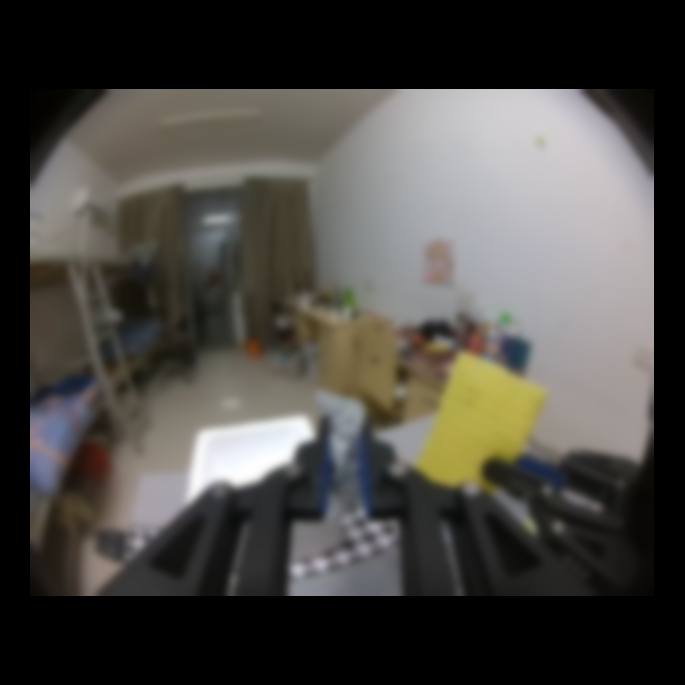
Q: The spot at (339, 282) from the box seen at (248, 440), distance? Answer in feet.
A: Roughly 9.3 feet in a straight line.
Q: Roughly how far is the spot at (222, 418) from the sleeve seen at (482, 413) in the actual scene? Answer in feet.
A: 6.8 feet or so.
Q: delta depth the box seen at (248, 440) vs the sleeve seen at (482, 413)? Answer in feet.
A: Approximately 0.7 feet.
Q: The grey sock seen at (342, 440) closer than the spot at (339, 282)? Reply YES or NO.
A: YES
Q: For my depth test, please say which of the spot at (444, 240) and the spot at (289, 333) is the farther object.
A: The spot at (289, 333), by depth.
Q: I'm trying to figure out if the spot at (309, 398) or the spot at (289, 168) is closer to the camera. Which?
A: Closer: the spot at (309, 398)
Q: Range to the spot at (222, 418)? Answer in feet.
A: It's 6.0 feet away.
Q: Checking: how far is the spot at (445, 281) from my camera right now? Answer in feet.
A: About 4.7 feet.
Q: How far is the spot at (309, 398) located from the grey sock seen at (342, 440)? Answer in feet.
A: Straight line: 7.1 feet.
